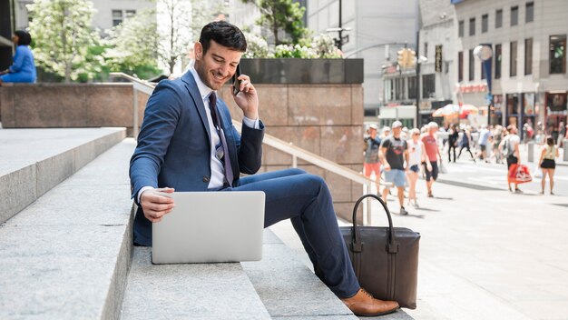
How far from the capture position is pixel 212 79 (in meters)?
3.77

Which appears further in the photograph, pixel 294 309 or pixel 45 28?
pixel 45 28

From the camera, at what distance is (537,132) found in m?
49.7

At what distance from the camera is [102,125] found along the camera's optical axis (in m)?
14.1

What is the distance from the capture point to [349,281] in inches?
158

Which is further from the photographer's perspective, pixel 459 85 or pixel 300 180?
pixel 459 85

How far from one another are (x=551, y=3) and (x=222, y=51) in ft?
168

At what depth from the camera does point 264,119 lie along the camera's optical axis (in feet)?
40.5

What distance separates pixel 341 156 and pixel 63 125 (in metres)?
5.28

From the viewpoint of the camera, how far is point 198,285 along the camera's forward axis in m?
3.08

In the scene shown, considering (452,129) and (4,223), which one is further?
(452,129)

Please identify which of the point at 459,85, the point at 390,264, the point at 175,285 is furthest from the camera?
the point at 459,85

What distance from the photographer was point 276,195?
3775 mm

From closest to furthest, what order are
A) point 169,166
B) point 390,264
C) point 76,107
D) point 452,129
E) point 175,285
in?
point 175,285, point 169,166, point 390,264, point 76,107, point 452,129

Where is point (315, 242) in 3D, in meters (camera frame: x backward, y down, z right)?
(-3.88, 0.42, 0.16)

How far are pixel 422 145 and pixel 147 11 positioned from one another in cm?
3414

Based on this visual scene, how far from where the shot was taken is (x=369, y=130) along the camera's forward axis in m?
18.9

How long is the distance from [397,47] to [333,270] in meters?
77.6

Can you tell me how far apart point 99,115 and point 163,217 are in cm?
1124

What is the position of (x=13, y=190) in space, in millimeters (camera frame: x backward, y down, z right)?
(-3428, 139, -1237)

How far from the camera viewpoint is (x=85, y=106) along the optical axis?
14094mm

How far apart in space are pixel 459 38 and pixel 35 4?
112ft

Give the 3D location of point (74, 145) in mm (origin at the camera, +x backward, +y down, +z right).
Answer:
(-6008, -113, -1674)
